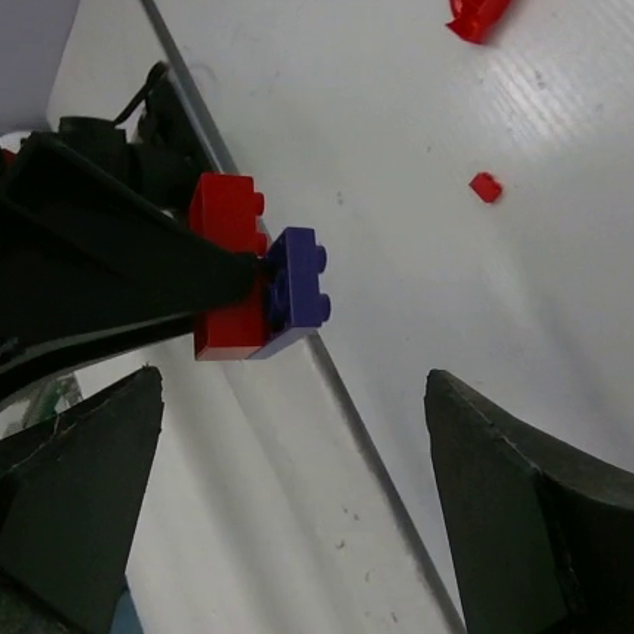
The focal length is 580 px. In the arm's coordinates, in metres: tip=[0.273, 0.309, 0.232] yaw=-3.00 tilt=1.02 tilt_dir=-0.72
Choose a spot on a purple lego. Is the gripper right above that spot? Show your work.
Purple lego: at (295, 304)
Going straight down, the gripper lands at: (611, 295)
Gap right in the image ≈ -0.025 m
Gap up in the image ≈ 0.015 m
Image right, in the arm's axes = (cos(yaw), sin(yaw)) = (cos(-3.00), sin(-3.00)) = (-0.990, -0.141)
Image up, in the arm's axes = (-sin(yaw), cos(yaw)) = (0.141, -0.990)
Move = gap right × image right + gap up × image up = -0.025 × (-0.990, -0.141) + 0.015 × (0.141, -0.990) = (0.027, -0.011) m
New position = tip + move = (0.273, 0.309) + (0.027, -0.011) = (0.300, 0.298) m
Distance to move = √(0.027² + (-0.011)²) = 0.029 m
Lined up (within 0.02 m)? 0.029 ≥ 0.02, so no
